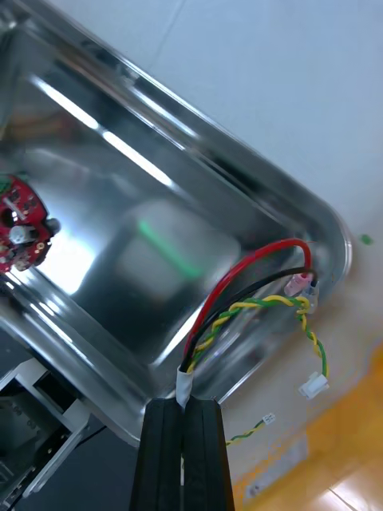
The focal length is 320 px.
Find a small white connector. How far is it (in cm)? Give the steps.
Location: (315, 384)
Edges: (308, 380), (319, 392)
Size in pixels = √((319 - 308)² + (392 - 380)²) = 16 px
Physical size ≈ 1.2 cm
Distance from the camera = focal length · physical size / size in pixels = 320 · 1.2 / 16 = 24.0 cm
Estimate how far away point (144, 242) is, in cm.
26.3
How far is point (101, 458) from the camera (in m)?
0.892
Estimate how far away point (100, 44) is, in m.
0.207
